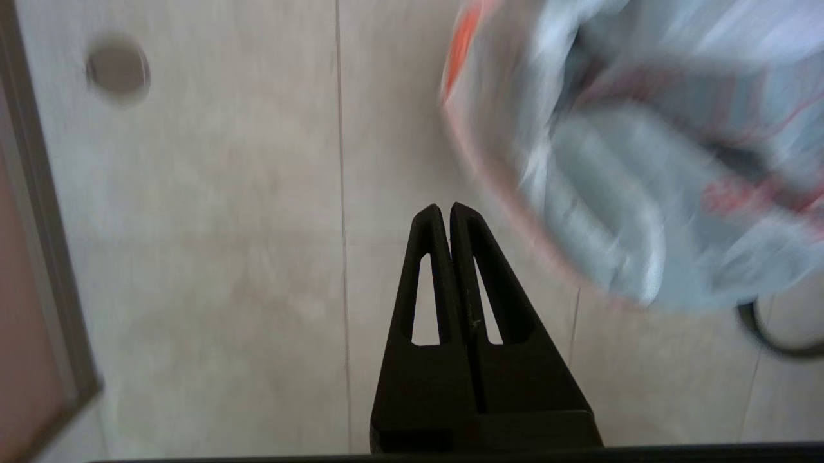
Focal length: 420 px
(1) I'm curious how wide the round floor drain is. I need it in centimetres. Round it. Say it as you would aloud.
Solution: Six centimetres.
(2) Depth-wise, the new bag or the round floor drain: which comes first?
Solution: The new bag.
